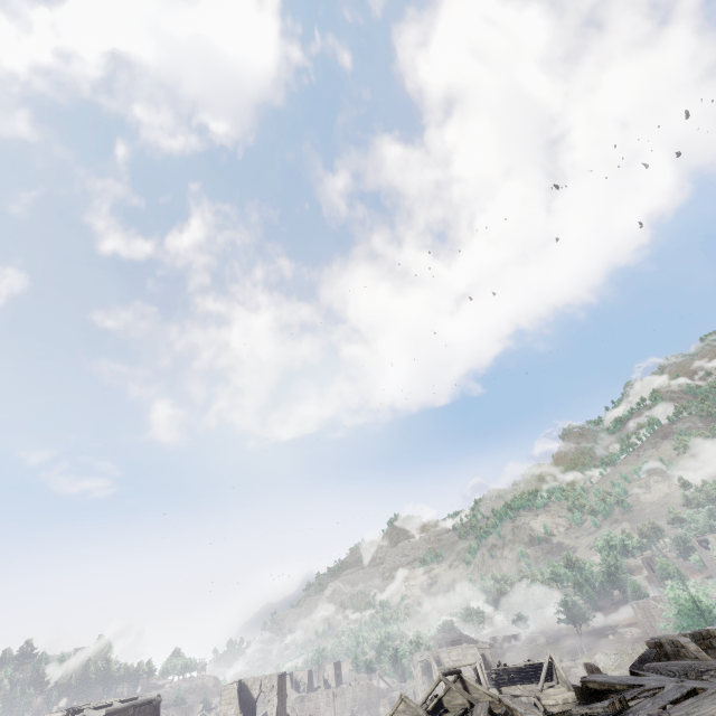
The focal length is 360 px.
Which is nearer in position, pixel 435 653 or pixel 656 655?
pixel 656 655

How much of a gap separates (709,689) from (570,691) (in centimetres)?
5085

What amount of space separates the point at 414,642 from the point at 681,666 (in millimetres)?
91056

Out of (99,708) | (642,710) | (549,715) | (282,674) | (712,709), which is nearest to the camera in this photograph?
(712,709)

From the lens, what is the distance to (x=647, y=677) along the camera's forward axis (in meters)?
6.56

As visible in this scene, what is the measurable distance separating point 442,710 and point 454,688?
180 inches

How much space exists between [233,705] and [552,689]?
3649cm

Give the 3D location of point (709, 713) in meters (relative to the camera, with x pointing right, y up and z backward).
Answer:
(4.33, -4.37, -4.40)

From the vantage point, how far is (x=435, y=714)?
3491 cm

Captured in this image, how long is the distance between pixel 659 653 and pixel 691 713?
28.9 metres

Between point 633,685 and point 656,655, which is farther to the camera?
point 656,655

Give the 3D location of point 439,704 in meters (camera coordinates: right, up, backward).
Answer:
(8.43, -35.97, -37.19)

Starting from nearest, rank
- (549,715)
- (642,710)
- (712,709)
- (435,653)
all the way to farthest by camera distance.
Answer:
(712,709) < (642,710) < (549,715) < (435,653)

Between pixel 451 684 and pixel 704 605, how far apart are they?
4173cm

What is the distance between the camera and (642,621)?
68.4 meters

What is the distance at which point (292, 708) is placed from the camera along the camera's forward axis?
60.8 m

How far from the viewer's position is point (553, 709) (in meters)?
39.1

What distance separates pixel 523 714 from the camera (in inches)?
274

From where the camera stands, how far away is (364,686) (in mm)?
69250

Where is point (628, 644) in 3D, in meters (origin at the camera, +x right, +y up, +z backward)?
(54.95, -58.36, -72.81)

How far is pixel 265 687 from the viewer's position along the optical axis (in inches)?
1745

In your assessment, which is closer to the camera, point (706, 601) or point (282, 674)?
point (282, 674)

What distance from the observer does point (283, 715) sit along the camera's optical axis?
41875 millimetres
